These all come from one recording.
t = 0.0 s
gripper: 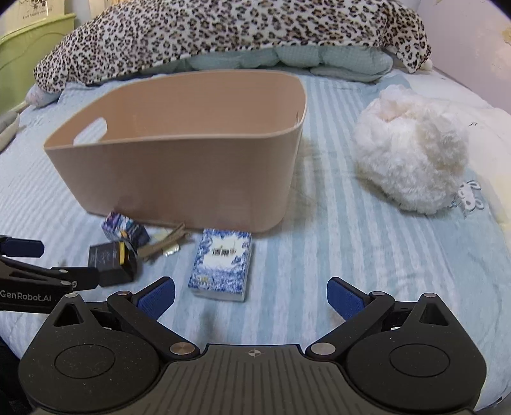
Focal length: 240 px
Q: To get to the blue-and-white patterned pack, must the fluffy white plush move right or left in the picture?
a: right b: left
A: b
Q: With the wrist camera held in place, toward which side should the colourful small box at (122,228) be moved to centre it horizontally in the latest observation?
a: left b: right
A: b
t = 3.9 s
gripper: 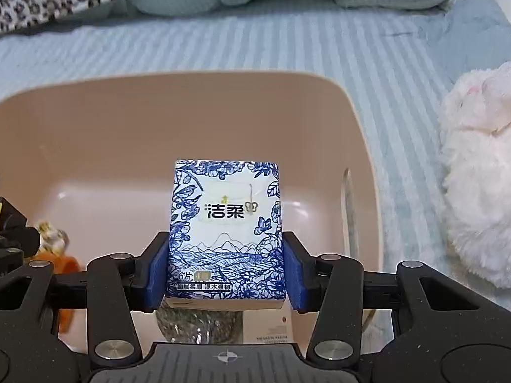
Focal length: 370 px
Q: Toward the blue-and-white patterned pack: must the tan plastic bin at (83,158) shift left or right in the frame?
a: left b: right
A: b
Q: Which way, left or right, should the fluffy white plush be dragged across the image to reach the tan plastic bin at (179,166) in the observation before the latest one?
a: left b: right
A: a
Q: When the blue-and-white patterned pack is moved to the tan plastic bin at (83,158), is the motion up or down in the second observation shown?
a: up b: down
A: a
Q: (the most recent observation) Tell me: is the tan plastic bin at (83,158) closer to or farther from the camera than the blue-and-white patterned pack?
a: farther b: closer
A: a
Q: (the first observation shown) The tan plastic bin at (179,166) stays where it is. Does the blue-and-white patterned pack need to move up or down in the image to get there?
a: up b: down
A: a
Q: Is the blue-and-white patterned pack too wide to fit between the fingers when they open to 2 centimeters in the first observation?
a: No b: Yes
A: b
